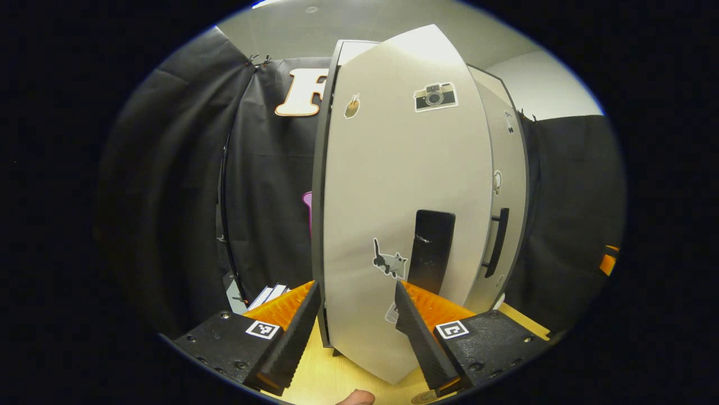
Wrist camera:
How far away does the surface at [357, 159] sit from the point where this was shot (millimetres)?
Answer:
about 225 millimetres
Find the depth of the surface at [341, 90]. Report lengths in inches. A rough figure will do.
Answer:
about 10 inches
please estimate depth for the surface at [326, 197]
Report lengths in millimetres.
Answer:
about 286 millimetres
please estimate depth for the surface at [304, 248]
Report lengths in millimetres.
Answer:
about 658 millimetres
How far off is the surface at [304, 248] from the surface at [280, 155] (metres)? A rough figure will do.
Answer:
about 0.41 metres
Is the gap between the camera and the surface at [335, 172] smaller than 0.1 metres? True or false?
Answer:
false
